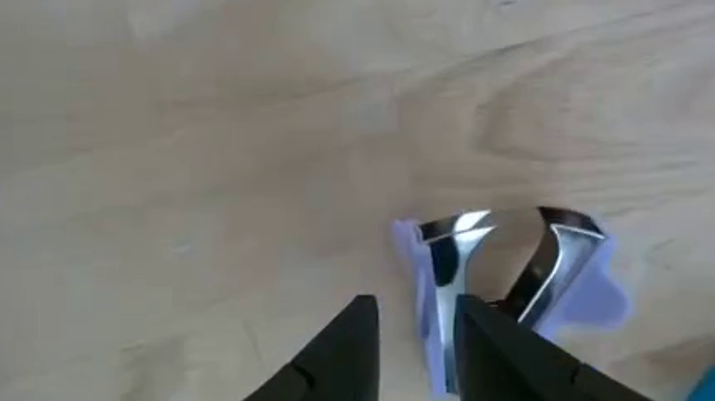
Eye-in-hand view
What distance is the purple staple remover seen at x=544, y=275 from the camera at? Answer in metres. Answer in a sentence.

That's 0.136 meters.

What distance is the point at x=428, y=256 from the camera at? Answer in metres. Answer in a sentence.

That's 0.130 meters.

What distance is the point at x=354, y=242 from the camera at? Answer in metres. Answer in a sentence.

That's 0.130 meters.

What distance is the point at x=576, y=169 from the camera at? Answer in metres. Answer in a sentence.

That's 0.132 meters.

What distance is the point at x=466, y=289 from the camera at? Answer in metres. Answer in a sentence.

That's 0.137 meters.

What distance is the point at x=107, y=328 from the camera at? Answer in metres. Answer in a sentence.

That's 0.128 meters.

